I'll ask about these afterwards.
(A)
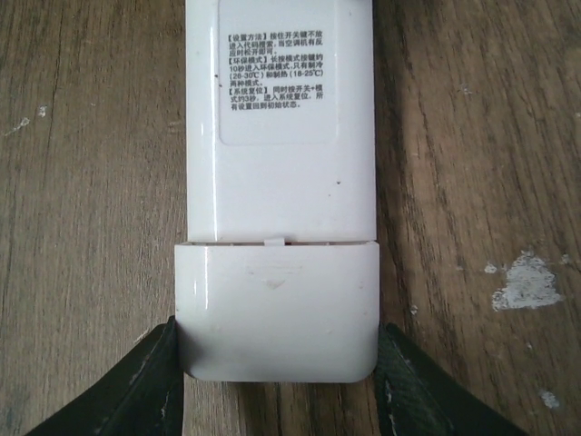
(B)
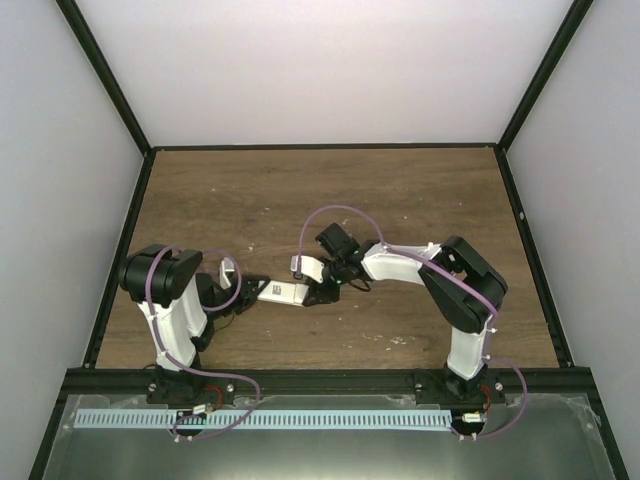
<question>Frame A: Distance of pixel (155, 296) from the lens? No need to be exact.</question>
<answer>0.12 m</answer>
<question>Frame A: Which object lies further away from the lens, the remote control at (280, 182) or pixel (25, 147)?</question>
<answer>pixel (25, 147)</answer>
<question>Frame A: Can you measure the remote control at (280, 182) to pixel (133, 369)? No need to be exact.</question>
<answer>0.05 m</answer>
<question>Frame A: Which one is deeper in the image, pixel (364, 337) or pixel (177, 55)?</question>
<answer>pixel (177, 55)</answer>
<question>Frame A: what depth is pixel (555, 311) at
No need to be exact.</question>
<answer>0.10 m</answer>
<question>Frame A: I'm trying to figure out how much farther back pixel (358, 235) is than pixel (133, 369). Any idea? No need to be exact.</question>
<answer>0.02 m</answer>
